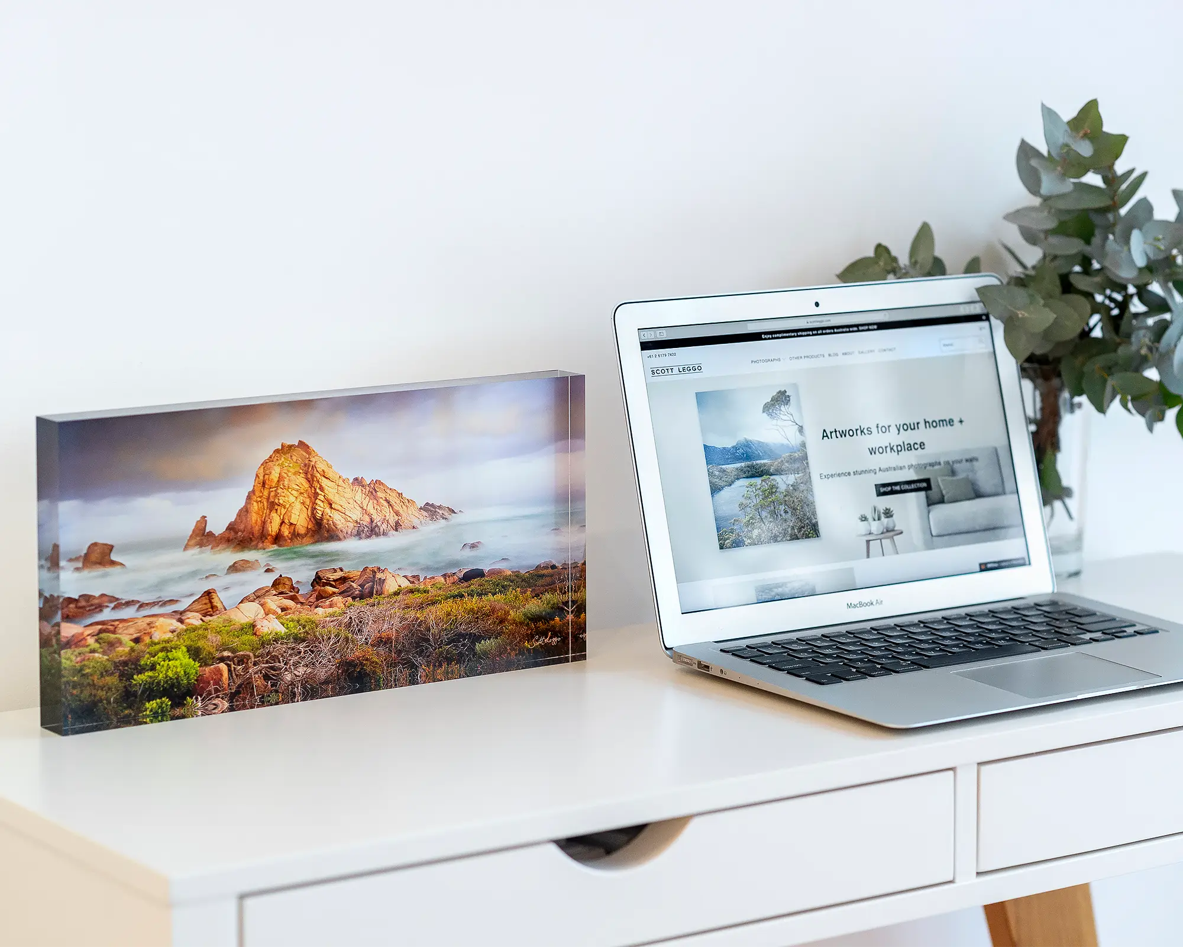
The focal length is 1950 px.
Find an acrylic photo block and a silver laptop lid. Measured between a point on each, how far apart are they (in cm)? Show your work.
Acrylic photo block: pixel (306, 547), depth ≈ 114.1 cm
Silver laptop lid: pixel (829, 458), depth ≈ 125.9 cm
Gap across the image ≈ 32.5 cm
Depth gap = 125.9 - 114.1 = 11.8 cm
Distance = √(gap across the image² + depth gap²) = √(32.5² + 11.8²) = 34.6 cm
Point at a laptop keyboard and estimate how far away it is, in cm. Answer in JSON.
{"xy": [938, 643], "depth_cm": 118.5}
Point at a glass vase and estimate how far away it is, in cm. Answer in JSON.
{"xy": [1059, 465], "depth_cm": 144.7}
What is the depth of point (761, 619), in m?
1.216
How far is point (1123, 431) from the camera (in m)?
1.563
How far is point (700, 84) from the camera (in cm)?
133.9
